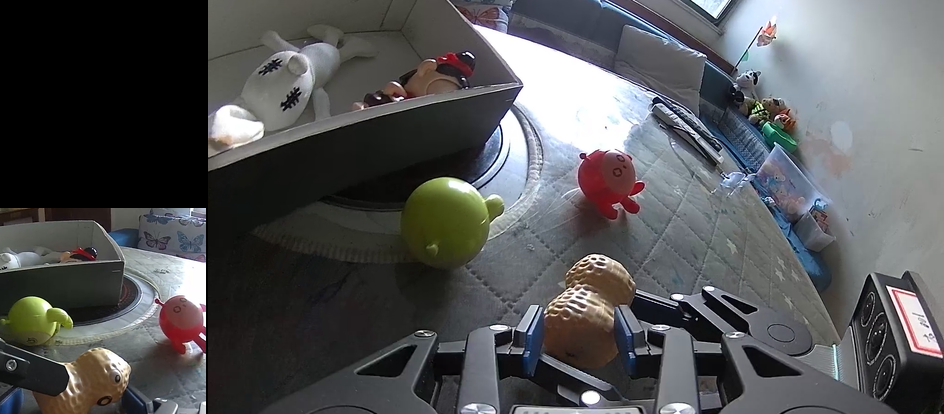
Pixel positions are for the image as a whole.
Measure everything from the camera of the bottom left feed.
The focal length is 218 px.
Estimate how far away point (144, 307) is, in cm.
29.5
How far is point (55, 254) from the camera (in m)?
0.38
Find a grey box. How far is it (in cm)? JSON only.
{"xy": [28, 287], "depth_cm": 26.1}
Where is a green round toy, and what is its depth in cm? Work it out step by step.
Pixel: (34, 322)
Endpoints: (19, 299), (50, 338)
Size in the image = sqrt((50 - 19)^2 + (338 - 299)^2) = 50 px
Actual size: about 4.9 cm
Distance = focal length * actual size / size in the image = 218 * 4.9 / 50 = 21.4 cm
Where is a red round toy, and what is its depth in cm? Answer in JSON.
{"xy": [183, 319], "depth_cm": 18.8}
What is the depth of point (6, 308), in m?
0.28
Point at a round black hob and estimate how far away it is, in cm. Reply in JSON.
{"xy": [131, 299], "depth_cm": 31.8}
